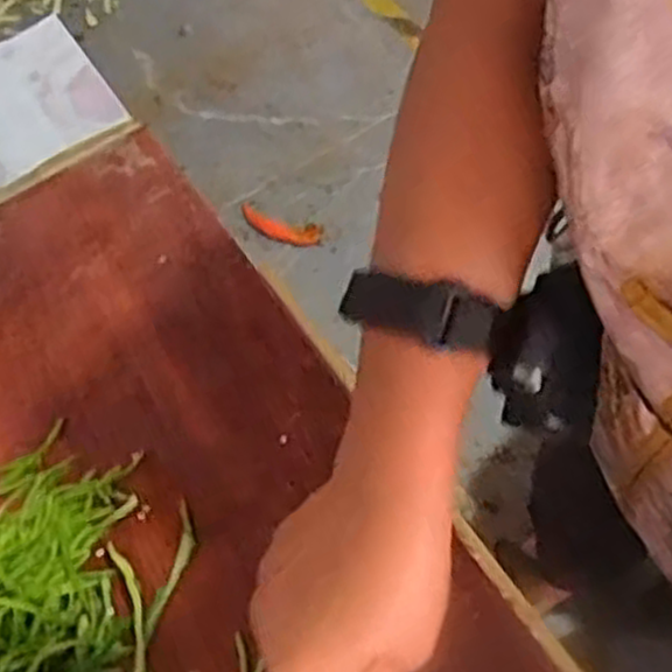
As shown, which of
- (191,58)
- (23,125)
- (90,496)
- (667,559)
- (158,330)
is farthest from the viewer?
(191,58)

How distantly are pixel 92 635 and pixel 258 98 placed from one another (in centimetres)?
131.0

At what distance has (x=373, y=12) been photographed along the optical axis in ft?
5.67

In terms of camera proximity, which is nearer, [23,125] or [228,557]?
[228,557]

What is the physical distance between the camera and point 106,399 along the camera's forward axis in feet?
1.74

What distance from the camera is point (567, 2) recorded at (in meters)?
0.25

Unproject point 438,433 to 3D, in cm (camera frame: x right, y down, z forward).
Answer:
(4.0, 3.8, 34.9)

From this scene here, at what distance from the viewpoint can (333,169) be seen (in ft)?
5.04

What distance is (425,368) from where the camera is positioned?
0.34 metres

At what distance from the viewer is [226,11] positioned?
1.75 m

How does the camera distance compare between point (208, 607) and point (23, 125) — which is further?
point (23, 125)

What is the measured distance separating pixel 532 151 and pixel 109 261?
0.34 meters

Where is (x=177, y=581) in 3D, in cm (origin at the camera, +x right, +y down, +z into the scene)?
(-8.0, 12.5, 47.2)

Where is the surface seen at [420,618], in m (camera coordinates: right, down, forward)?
(0.033, 0.110, 0.356)

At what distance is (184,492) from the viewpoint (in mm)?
496

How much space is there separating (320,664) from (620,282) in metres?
0.19

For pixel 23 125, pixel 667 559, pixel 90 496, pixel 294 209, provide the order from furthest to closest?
1. pixel 294 209
2. pixel 23 125
3. pixel 90 496
4. pixel 667 559

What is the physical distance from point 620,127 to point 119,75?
1.53 m

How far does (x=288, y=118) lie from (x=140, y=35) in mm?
360

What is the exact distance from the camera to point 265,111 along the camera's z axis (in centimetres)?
161.5

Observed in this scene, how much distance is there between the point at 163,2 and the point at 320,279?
0.75 m

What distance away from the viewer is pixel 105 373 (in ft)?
1.76

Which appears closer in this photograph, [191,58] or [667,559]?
[667,559]
